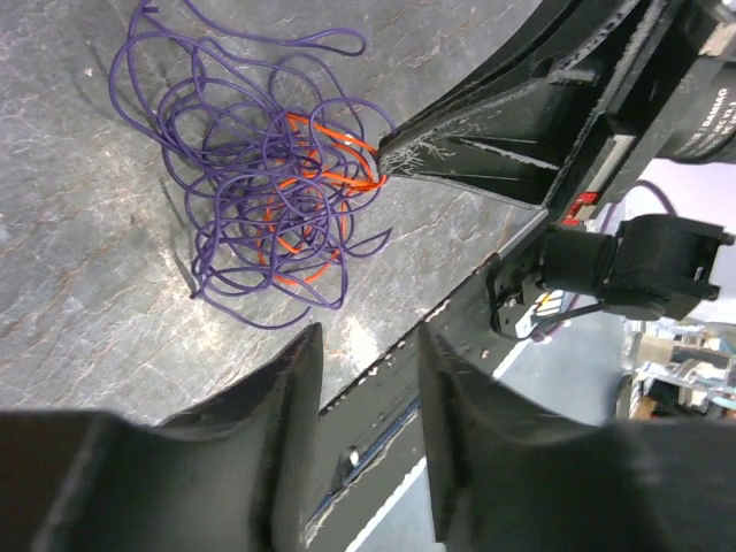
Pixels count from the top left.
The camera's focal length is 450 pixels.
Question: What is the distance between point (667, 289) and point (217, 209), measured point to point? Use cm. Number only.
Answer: 33.8

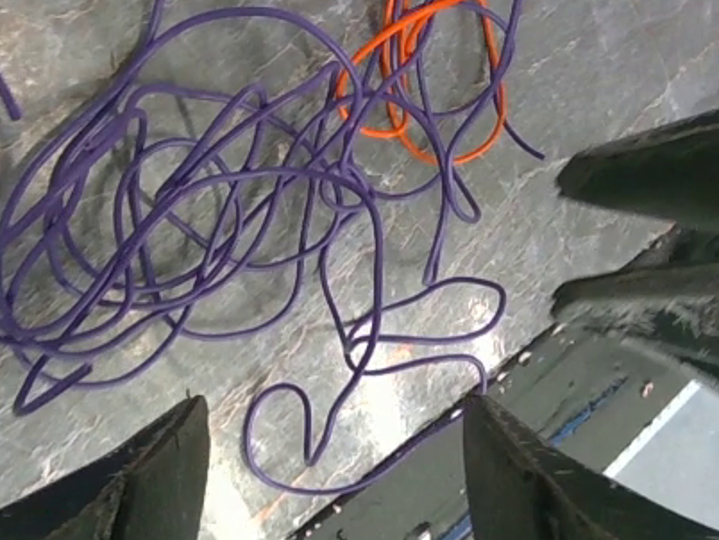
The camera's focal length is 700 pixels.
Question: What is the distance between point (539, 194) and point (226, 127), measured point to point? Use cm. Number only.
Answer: 14.1

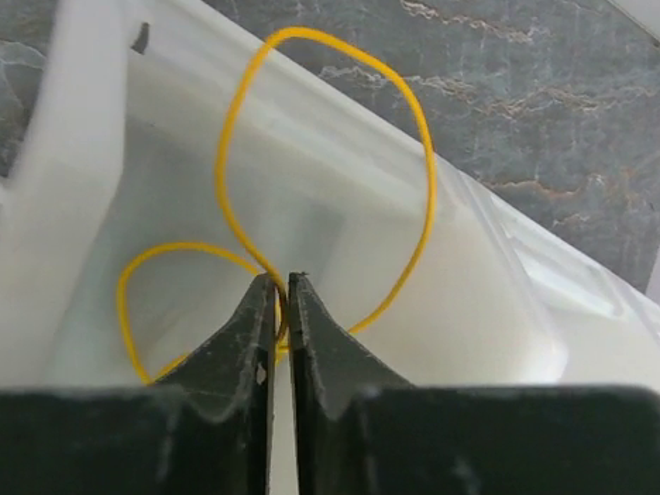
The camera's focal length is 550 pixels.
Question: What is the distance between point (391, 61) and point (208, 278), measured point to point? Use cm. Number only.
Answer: 9.6

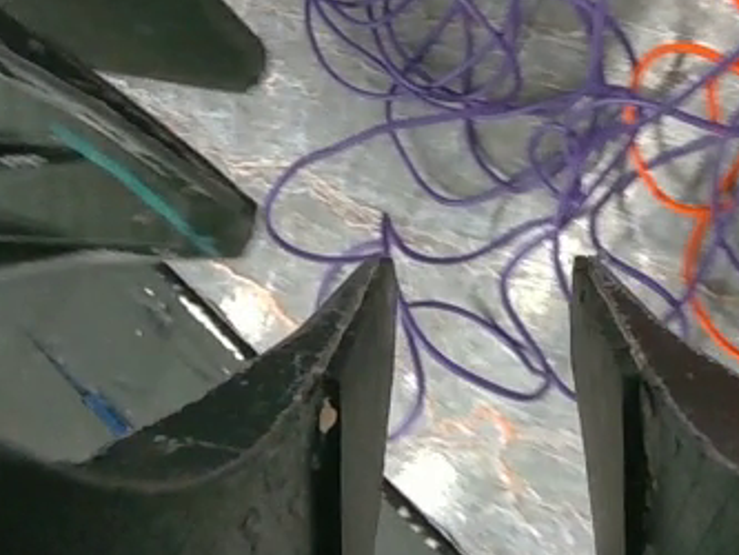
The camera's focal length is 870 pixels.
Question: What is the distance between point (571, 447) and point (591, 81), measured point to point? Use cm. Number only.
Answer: 9.3

